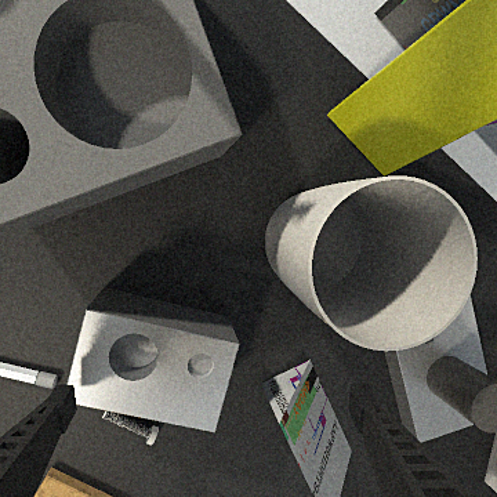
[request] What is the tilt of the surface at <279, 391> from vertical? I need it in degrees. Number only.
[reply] 0
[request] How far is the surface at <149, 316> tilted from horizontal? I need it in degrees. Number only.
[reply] 89
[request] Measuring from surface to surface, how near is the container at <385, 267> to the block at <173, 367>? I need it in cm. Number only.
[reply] 3.2
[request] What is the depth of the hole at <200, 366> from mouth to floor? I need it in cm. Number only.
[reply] 0.3
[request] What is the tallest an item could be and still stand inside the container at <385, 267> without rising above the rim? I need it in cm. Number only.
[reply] 9.0
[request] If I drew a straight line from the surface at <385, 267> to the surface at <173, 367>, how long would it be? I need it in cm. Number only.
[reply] 11.0
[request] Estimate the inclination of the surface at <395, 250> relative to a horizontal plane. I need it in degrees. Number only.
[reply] 88
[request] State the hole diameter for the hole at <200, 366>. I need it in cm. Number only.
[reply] 1.1
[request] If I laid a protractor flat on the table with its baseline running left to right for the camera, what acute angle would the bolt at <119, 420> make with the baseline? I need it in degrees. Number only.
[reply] 29
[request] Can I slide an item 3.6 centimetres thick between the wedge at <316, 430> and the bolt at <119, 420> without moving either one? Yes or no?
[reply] yes
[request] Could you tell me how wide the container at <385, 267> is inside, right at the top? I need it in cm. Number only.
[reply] 5.8
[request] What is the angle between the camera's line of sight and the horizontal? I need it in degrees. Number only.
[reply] 79
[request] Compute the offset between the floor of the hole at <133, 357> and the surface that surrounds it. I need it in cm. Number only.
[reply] 1.6
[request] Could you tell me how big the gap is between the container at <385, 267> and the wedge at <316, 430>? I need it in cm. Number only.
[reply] 3.9
